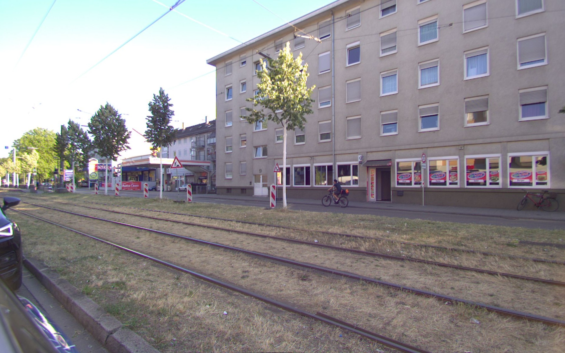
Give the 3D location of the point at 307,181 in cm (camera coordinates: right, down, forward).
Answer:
(298, 58, 2984)

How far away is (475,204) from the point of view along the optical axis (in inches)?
663

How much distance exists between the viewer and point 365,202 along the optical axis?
21.1 m

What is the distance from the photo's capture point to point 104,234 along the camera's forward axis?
320 inches

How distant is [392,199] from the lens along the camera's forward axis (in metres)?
23.6

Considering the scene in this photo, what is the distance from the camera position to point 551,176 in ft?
48.6

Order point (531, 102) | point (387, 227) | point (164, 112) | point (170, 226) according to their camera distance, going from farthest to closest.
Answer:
1. point (164, 112)
2. point (531, 102)
3. point (170, 226)
4. point (387, 227)

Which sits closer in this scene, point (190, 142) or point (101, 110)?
point (101, 110)

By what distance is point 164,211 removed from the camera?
14.6 meters

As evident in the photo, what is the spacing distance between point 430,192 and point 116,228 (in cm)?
1729

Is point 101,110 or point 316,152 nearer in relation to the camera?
point 316,152

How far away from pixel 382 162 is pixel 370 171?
121 cm

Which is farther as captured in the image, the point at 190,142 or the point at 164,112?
the point at 190,142

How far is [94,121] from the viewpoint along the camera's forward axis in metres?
25.6

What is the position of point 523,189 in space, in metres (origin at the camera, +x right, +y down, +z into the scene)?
(12.90, 0.71, 15.43)

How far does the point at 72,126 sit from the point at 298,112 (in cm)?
3135

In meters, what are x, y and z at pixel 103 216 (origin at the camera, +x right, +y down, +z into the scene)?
(-7.83, 1.76, 13.12)

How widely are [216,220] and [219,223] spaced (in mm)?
635

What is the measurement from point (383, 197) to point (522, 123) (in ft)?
32.7

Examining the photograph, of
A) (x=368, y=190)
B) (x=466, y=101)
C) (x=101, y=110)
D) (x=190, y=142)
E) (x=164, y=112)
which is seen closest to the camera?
(x=466, y=101)

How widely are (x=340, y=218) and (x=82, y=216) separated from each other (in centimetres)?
1079

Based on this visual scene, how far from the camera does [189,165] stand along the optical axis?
5101 centimetres

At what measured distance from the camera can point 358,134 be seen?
21581 mm
